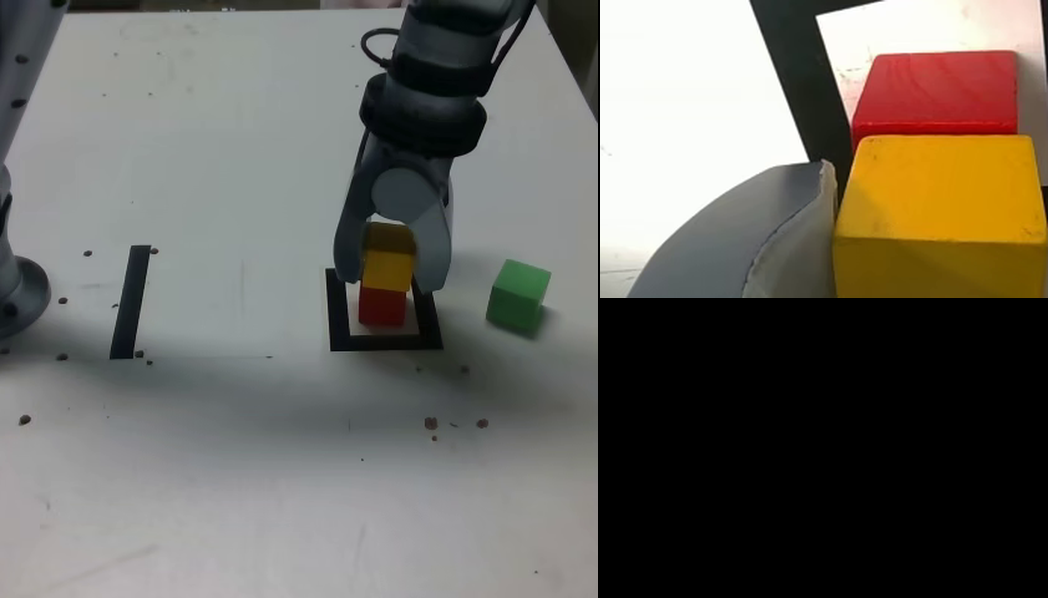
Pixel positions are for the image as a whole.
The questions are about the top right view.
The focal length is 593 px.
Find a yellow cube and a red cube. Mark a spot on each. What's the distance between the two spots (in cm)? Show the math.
Yellow cube: pixel (939, 254), depth ~ 10.8 cm
Red cube: pixel (936, 96), depth ~ 15.0 cm
Gap in the image plane ~ 3.9 cm
Depth gap = 15.0 - 10.8 = 4.2 cm
Distance = sqrt(gap in the image plane**2 + depth gap**2) = sqrt(3.9**2 + 4.2**2) = 5.7 cm
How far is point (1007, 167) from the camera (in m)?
0.119
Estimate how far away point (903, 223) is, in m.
0.111
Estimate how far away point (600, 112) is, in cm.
21.0
